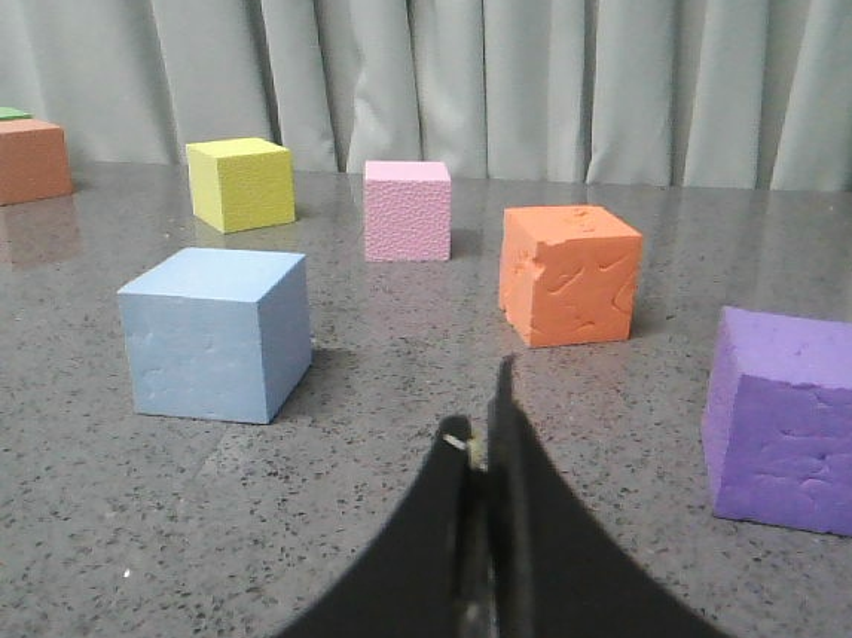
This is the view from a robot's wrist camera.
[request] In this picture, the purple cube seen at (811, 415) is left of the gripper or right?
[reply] right
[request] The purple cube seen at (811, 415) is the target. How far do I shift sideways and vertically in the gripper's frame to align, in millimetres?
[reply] right 111 millimetres, then down 63 millimetres
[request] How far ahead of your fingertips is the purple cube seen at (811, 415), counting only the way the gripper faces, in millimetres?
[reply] around 119 millimetres
